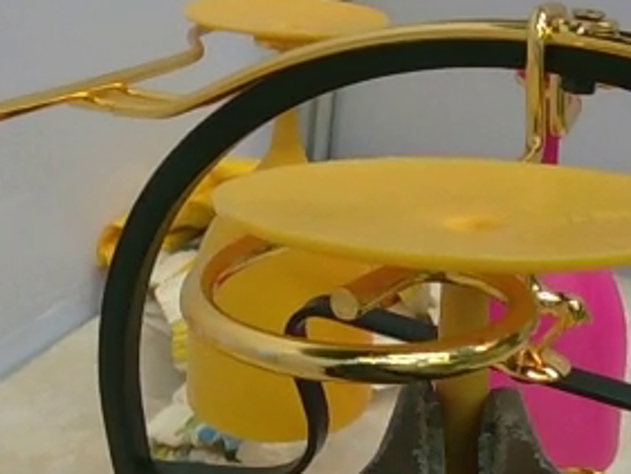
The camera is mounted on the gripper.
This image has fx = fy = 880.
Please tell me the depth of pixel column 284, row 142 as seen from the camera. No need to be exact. about 35 centimeters
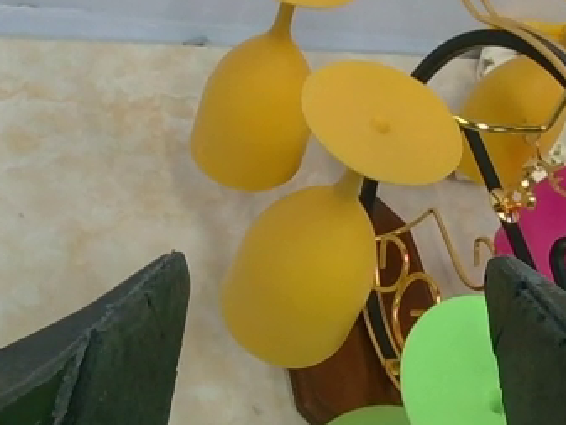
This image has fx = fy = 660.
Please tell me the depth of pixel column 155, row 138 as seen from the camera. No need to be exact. about 58 centimeters
